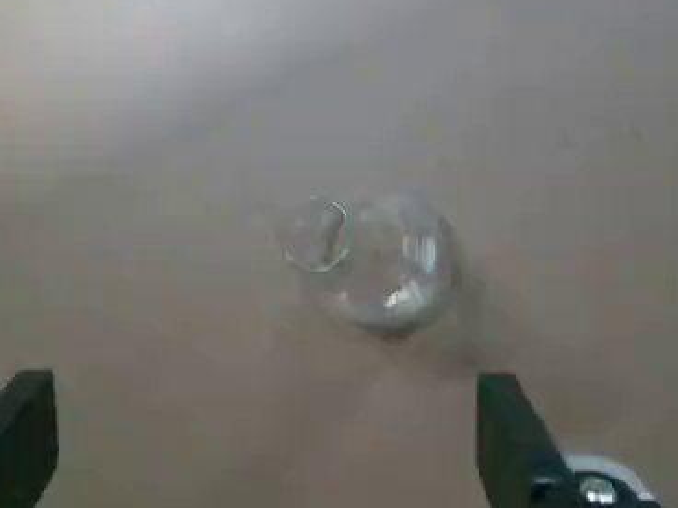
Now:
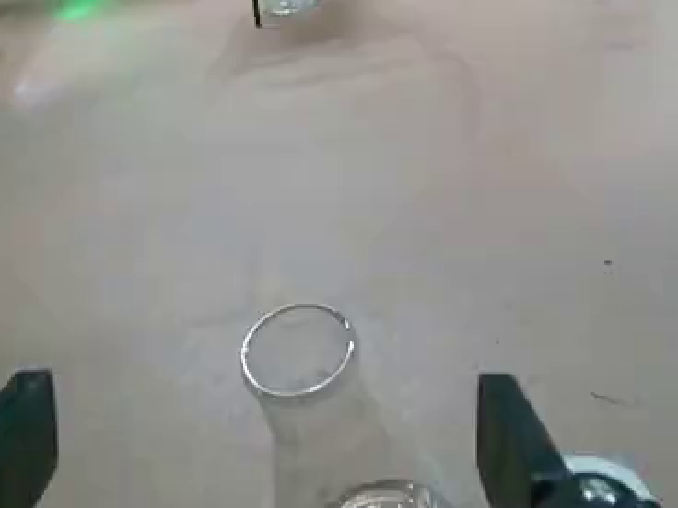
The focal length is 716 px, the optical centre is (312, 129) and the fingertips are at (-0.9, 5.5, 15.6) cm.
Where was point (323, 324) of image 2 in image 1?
[321, 217]
